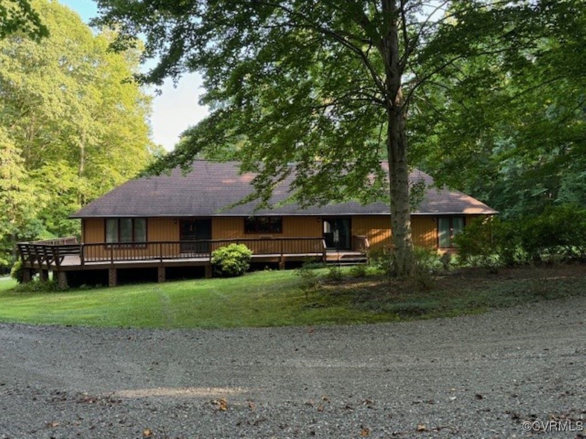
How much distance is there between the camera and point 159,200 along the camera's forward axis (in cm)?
2289

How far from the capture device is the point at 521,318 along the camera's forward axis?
26.4ft

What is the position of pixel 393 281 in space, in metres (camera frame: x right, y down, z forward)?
(2.80, 1.73, 12.06)

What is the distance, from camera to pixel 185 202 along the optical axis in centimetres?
2311

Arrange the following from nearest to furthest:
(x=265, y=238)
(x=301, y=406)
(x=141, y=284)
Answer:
(x=301, y=406), (x=141, y=284), (x=265, y=238)

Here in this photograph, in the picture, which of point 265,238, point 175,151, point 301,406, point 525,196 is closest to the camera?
point 301,406

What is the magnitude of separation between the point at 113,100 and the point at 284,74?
26.4m

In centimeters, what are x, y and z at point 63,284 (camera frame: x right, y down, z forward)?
(-992, 281, 1870)

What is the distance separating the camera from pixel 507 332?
284 inches

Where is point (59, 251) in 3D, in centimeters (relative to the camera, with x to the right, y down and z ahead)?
(-1010, 137, 1866)

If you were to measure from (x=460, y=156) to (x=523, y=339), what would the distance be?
808 centimetres

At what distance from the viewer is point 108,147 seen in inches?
1358

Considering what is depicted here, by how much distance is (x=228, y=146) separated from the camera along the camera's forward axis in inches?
485

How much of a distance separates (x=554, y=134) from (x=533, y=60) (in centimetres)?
229

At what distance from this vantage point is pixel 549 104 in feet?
48.0

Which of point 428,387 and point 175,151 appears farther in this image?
point 175,151

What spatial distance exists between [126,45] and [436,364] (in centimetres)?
928

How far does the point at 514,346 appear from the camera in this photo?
6398mm

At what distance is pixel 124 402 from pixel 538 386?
4.62 m

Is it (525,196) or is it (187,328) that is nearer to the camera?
(187,328)

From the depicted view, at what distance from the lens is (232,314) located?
10539mm

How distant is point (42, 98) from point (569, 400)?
99.9ft

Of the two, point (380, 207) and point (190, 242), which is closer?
point (190, 242)
